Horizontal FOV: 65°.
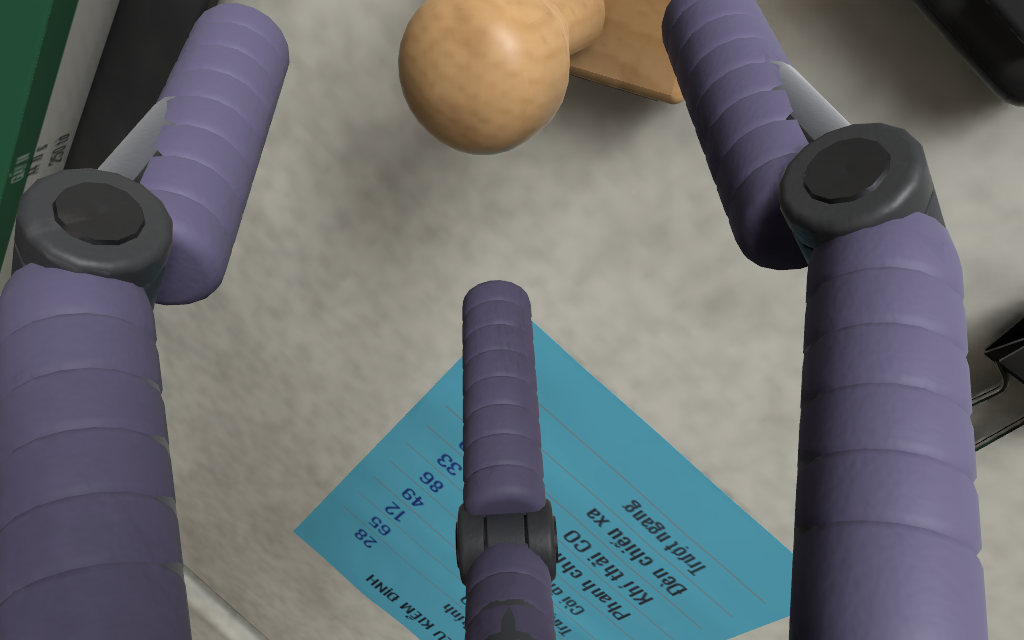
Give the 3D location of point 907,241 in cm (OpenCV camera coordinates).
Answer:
(3.6, -0.7, 7.3)

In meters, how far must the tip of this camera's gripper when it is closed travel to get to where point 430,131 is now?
0.028

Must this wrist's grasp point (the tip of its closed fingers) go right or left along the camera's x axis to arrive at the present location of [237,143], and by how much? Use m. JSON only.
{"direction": "left", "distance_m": 0.029}

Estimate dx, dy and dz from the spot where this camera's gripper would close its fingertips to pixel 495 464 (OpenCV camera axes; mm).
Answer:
(2, 47, 5)

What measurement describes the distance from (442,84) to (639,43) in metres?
0.063

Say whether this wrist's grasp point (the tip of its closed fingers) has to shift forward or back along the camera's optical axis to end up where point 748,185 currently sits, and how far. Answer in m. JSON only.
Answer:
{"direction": "back", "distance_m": 0.041}

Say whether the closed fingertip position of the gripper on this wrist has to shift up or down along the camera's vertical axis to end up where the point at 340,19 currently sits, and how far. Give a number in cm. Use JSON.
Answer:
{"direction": "up", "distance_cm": 6.3}

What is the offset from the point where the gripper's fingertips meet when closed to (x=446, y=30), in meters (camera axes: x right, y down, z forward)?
(-0.007, -0.026, 0.009)

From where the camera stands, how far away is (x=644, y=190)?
0.718ft

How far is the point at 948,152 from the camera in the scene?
182mm

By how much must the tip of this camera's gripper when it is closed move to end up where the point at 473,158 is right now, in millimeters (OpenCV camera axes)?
(-7, -25, 109)

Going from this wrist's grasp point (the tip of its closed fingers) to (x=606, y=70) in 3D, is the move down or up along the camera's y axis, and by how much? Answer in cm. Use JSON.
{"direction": "up", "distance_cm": 3.5}

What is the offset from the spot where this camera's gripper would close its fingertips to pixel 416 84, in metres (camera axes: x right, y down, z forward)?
(-0.013, -0.019, 0.016)

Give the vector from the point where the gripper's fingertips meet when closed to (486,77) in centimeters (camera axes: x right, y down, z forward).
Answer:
(0.0, -1.9, 0.9)

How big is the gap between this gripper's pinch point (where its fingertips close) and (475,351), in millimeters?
36

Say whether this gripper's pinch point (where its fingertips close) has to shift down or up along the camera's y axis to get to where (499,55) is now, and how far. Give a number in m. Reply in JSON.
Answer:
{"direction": "up", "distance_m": 0.022}

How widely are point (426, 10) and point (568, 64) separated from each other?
1.08 inches

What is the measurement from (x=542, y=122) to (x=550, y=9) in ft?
0.067

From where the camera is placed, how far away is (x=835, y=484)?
0.209 feet

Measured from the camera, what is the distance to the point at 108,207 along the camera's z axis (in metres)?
0.079
